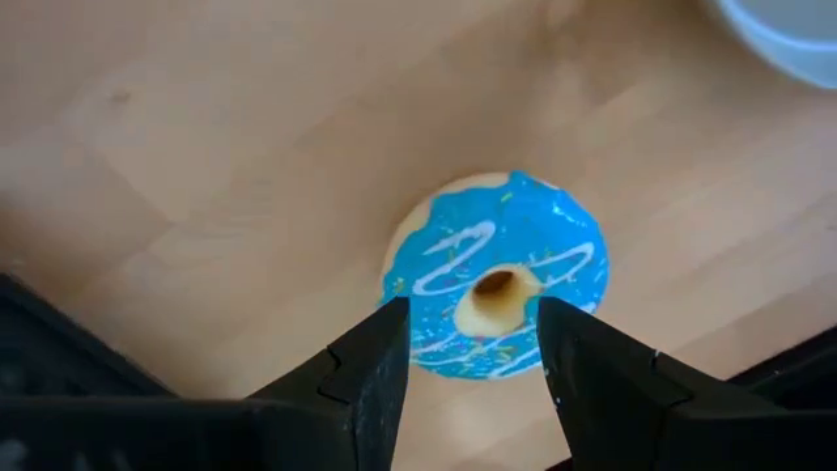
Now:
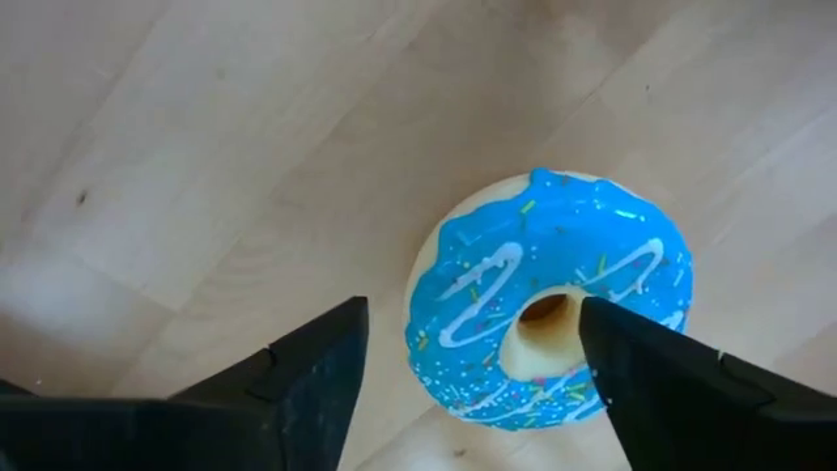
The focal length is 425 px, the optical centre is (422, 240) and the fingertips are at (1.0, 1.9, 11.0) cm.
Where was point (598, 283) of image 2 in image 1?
[542, 267]
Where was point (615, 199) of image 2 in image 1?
[569, 206]
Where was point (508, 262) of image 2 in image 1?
[482, 236]
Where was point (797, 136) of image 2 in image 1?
[706, 190]
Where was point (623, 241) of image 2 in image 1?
[567, 239]
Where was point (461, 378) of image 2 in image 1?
[421, 322]
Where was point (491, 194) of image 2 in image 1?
[475, 181]
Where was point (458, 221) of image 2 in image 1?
[449, 197]
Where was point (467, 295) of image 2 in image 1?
[444, 255]
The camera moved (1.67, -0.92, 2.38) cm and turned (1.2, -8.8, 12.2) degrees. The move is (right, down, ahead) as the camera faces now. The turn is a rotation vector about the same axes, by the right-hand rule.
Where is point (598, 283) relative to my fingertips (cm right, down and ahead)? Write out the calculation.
Match in image 1: (542, 267)
Lens distortion: small
Corrected for the turn = (542, 267) rotated by (-1.2, 8.8, -12.2) degrees = (620, 243)
Disparity in y = 243 - 283 = -40 px
Pixels from centre = 243 - 240 = 3 px
Depth = (focal length * move down - pixels from centre * move ahead) / disparity = (425 * (-0.92) - 3 * 2.38) / (-40) = (-391 - 7.14) / (-40) = -398.14 / (-40) = 10.0 cm
Right of the camera = (x - centre x) * depth / focal length = (598 - 422) * 10.0 / 425 = 4.1 cm
Down from the camera = (y - centre y) * depth / focal length = (283 - 240) * 10.0 / 425 = 1.0 cm
From the fingertips = (right, down, depth) - fingertips = (4.1, 1.0, 10.0) - (1.0, 1.9, 11.0) = (3.1, -0.9, -1.0) cm
Would the fingertips close on that exact spot? maybe
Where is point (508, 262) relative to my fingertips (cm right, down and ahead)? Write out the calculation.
Match in image 1: (482, 236)
Lens distortion: small
Corrected for the turn = (482, 236) rotated by (-1.2, 8.8, -12.2) degrees = (549, 225)
Disparity in x = 549 - 508 = 41 px
Pixels from centre = 549 - 422 = 127 px
Depth = (focal length * move right - pixels from centre * move ahead) / disparity = (425 * 1.67 - 127 * 2.38) / 41 = (709.75 - 302.26) / 41 = 407.49 / 41 = 9.9 cm
Right of the camera = (x - centre x) * depth / focal length = (508 - 422) * 9.9 / 425 = 2.0 cm
Down from the camera = (y - centre y) * depth / focal length = (262 - 240) * 9.9 / 425 = 0.5 cm
From the fingertips = (right, down, depth) - fingertips = (2.0, 0.5, 9.9) - (1.0, 1.9, 11.0) = (1.0, -1.4, -1.1) cm
Would the fingertips close on that exact spot? maybe
